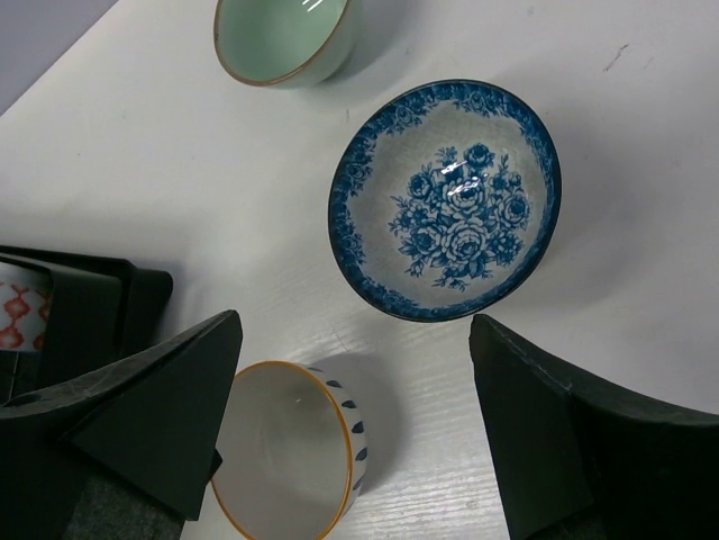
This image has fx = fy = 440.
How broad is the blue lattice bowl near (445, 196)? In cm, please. roughly 11.7 centimetres
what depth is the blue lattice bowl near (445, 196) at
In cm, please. roughly 25.9 centimetres
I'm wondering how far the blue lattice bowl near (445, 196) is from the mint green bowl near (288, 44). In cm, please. roughly 19.0 centimetres
